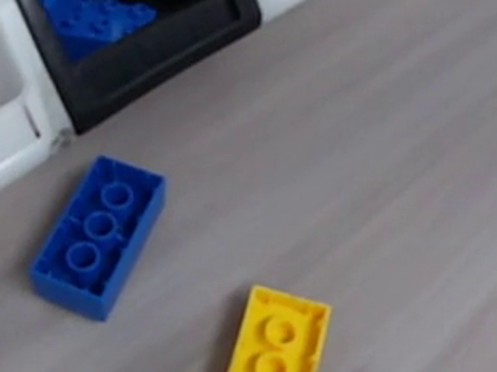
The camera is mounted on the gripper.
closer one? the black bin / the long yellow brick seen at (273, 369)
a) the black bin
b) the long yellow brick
b) the long yellow brick
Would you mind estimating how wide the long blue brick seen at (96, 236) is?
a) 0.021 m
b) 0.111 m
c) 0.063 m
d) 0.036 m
d) 0.036 m
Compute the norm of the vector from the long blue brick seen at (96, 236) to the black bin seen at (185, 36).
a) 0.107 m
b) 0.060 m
a) 0.107 m
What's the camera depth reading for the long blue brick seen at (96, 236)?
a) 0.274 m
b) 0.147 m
a) 0.274 m
